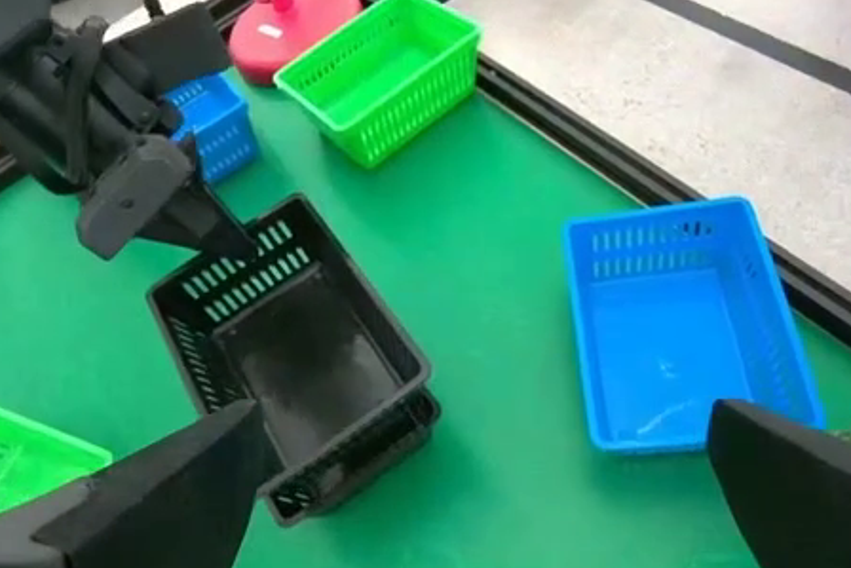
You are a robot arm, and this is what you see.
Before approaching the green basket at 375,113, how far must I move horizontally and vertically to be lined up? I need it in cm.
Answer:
left by 5.2cm and up by 3.8cm
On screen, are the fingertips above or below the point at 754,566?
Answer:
above
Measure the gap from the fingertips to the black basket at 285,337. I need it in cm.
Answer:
approximately 35.9cm
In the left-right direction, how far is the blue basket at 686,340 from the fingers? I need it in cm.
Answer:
right by 15.6cm
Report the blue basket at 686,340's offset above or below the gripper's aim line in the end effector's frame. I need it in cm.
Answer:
down by 9.6cm
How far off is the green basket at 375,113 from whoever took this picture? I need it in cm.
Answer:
approximately 48.6cm
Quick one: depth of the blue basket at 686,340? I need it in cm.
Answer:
approximately 39.4cm
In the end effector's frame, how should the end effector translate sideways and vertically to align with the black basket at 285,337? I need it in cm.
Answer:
left by 11.4cm and down by 11.4cm
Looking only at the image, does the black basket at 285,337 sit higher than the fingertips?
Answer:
yes
